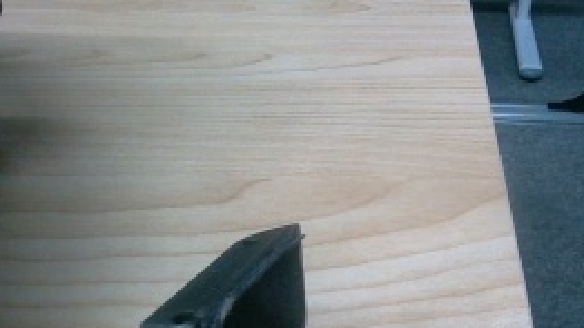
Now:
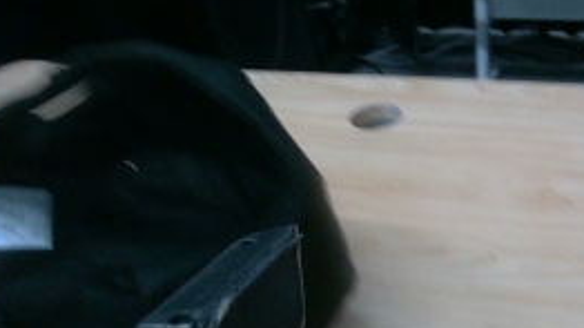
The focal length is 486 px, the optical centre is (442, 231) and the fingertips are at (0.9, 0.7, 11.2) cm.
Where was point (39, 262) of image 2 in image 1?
out of view
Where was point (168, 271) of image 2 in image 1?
out of view
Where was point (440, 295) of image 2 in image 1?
[196, 95]
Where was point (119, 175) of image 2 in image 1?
out of view
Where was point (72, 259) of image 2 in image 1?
out of view
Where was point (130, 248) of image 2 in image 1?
out of view
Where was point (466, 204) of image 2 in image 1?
[237, 14]
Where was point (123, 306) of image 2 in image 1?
out of view
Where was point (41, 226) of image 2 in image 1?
out of view
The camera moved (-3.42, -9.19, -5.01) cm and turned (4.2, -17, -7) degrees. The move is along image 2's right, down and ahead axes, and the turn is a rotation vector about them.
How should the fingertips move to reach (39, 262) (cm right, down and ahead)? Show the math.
Same point in image 1: out of view, so can't triangulate
Depth by eye ≈ 25.4 cm
Right of the camera ≈ -21.3 cm
Down from the camera ≈ 1.6 cm
Offset = (right, down, depth) - fingertips = (-21.3, 1.6, 25.4) - (0.9, 0.7, 11.2) = (-22.2, 0.9, 14.2) cm
Is that point where the fingertips would close? no
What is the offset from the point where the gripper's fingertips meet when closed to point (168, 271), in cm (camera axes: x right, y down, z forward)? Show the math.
Same point in image 1: out of view, so can't triangulate
Depth by eye ≈ 27.6 cm
Right of the camera = (x - centre x) * depth / focal length = (168 - 442) * 27.6 / 486 = -15.6 cm
Down from the camera = (y - centre y) * depth / focal length = (271 - 231) * 27.6 / 486 = 2.3 cm
Offset = (right, down, depth) - fingertips = (-15.6, 2.3, 27.6) - (0.9, 0.7, 11.2) = (-16.5, 1.6, 16.4) cm
Is that point where the fingertips would close? no
